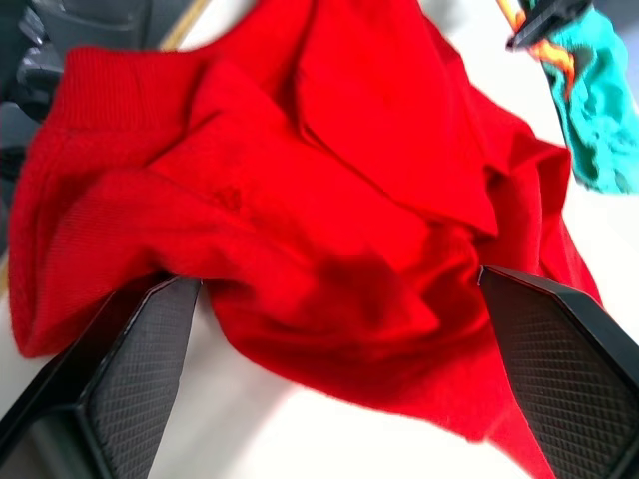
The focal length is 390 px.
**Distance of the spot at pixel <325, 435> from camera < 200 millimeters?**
Yes

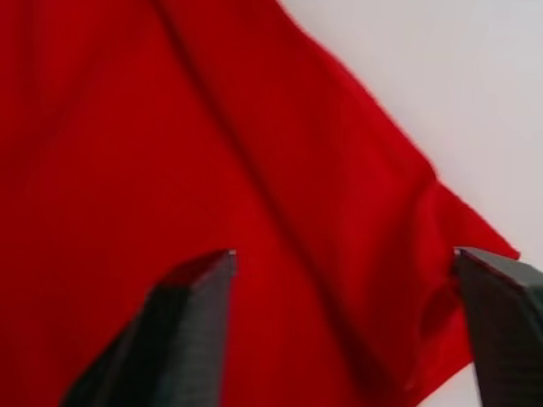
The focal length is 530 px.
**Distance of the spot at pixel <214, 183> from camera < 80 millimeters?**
No

